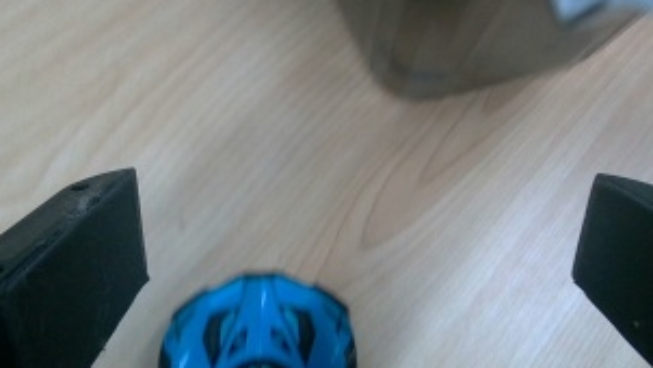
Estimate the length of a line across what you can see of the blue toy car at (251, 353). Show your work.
Real size ≈ 6.5 cm
Endpoints: (161, 353), (355, 353)
Apparent size = 355 - 161 = 194 px
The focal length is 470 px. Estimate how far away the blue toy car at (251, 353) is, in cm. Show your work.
Distance = focal length · real size / apparent size = 470 · 6.5 / 194 = 15.7 cm
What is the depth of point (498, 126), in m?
0.219
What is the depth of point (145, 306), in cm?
18.3
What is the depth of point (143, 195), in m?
0.200
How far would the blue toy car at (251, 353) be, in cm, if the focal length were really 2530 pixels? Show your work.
Distance = focal length · real size / apparent size = 2530 · 6.5 / 194 = 84.8 cm
